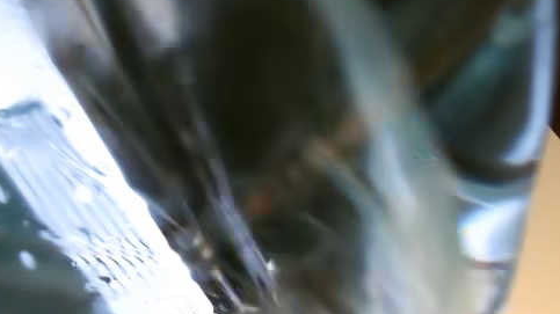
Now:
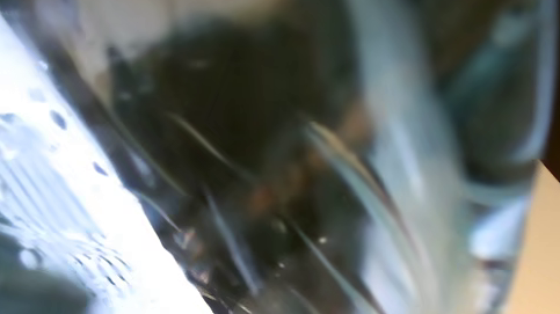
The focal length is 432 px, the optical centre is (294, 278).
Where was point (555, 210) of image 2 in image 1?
out of view
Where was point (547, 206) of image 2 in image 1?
out of view
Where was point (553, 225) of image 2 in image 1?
out of view
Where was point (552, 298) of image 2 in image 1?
out of view
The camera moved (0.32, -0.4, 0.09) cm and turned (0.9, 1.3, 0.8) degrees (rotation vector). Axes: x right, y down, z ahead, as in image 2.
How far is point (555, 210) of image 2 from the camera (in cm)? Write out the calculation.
In image 1: out of view, so can't triangulate
Depth ≈ 18.8 cm
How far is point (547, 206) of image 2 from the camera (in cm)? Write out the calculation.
In image 1: out of view, so can't triangulate
Depth ≈ 19.0 cm
